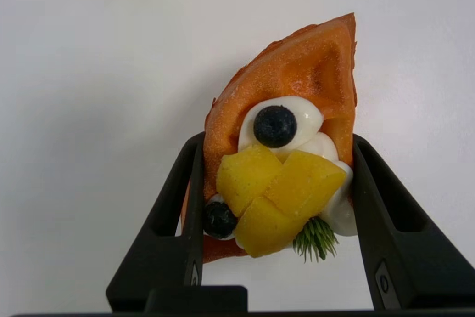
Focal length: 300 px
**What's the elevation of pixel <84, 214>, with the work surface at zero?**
0mm.

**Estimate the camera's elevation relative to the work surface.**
183mm.

